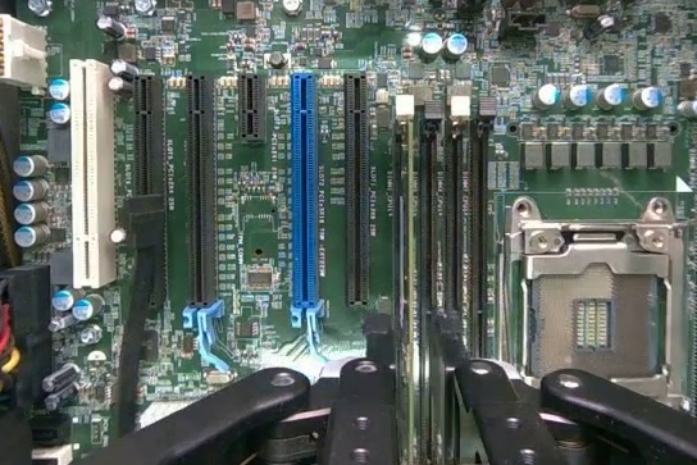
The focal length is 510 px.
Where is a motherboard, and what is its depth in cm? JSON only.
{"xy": [356, 146], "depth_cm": 20.0}
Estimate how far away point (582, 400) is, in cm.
9.0
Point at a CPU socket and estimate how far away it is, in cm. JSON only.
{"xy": [595, 286], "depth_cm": 20.5}
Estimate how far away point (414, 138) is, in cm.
20.1
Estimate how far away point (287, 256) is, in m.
0.205
